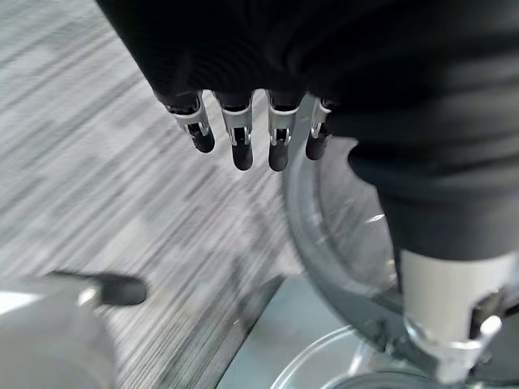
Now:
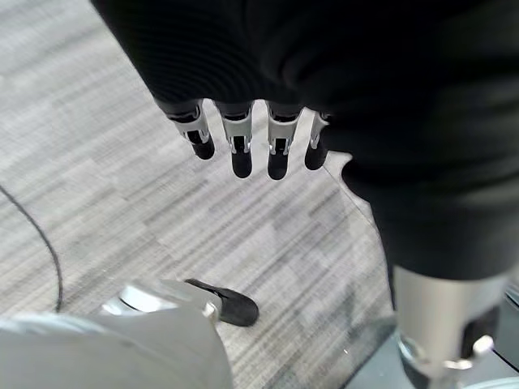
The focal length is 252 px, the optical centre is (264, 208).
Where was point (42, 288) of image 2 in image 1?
out of view
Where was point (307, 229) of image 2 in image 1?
[185, 214]
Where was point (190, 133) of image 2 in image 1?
on the gripper
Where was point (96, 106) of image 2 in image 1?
out of view
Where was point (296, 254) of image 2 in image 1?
[175, 243]
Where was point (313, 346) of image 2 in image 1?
[203, 326]
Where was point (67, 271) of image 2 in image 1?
out of view
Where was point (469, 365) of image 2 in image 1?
on the gripper
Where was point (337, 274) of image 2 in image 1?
[223, 253]
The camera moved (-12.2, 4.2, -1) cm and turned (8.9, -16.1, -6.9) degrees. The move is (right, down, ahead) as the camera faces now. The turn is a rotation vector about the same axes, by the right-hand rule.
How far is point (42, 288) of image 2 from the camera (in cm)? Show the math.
Same point in image 1: out of view, so can't triangulate
Depth ≈ 46.7 cm
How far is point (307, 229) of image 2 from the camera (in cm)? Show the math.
Same point in image 1: (185, 214)
Lens distortion: small
With the camera's turn undone = (185, 214) rotated by (-8.9, 16.1, 6.9) degrees = (255, 247)
Shift in x = 255 − 307 = -52 px
Pixels from centre = 255 − 264 = -9 px
Depth = (focal length × move right − pixels from centre × move ahead) ÷ shift = (252 × (-12.2) − (-9) × (-1)) ÷ (-52) = (-3074.4 − 9) ÷ (-52) = -3083.4 ÷ (-52) = 59.3 cm
